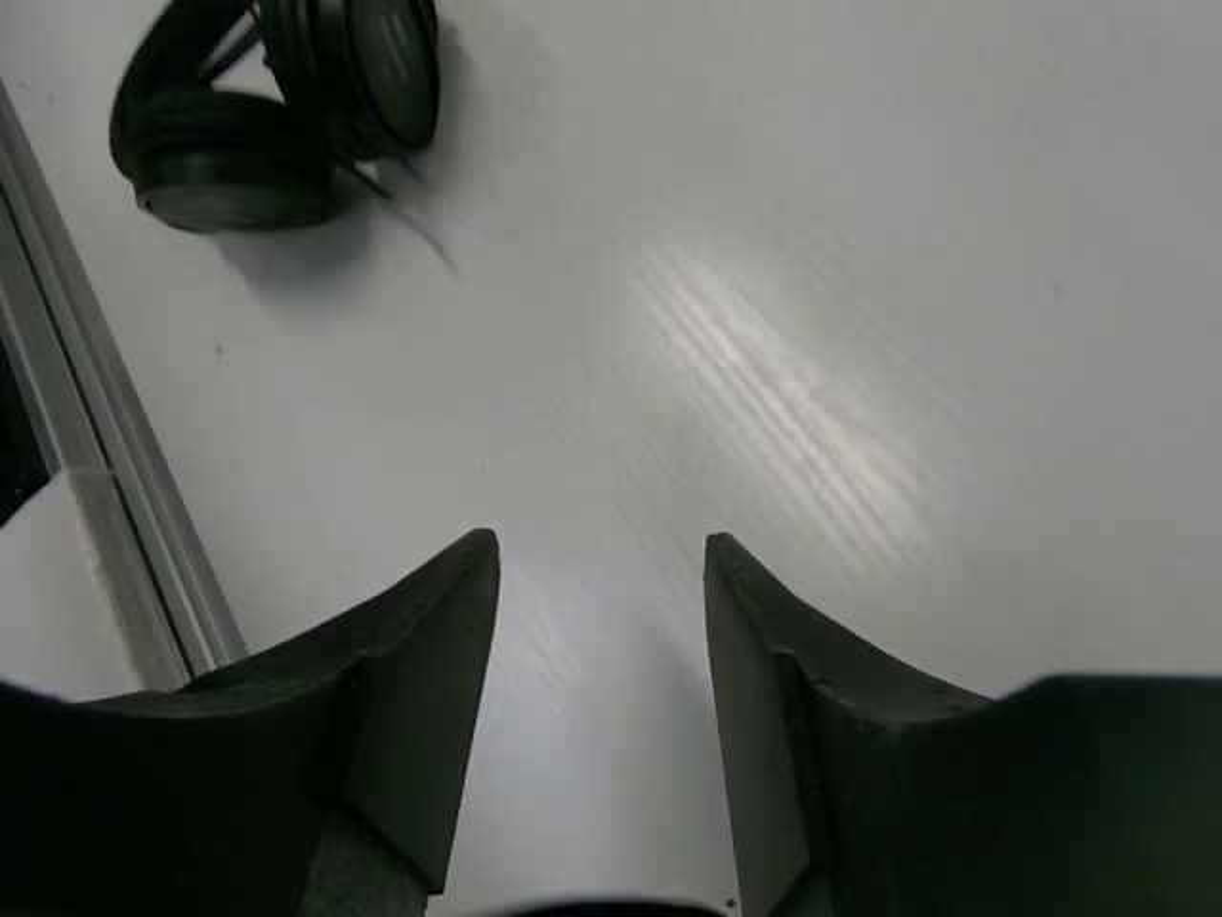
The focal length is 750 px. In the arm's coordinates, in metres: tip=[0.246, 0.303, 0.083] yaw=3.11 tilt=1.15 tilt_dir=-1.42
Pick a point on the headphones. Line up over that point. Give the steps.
Headphones: at (214, 161)
Where the gripper would land: (704, 577)
Offset right in the picture ≈ -0.148 m
Offset up in the picture ≈ 0.136 m
Picture right, in the arm's axes = (cos(yaw), sin(yaw)) = (cos(3.11), sin(3.11)) = (-1.000, 0.032)
Picture up, in the arm's axes = (-sin(yaw), cos(yaw)) = (-0.032, -1.000)
Move = offset right × picture right + offset up × picture up = -0.148 × (-1.000, 0.032) + 0.136 × (-0.032, -1.000) = (0.144, -0.141) m
Target = tip + move = (0.246, 0.303) + (0.144, -0.141) = (0.390, 0.162) m
Length of the move = √(0.144² + (-0.141)²) = 0.202 m
Lined up before moving (within 0.02 m)? 0.202 ≥ 0.02, so no
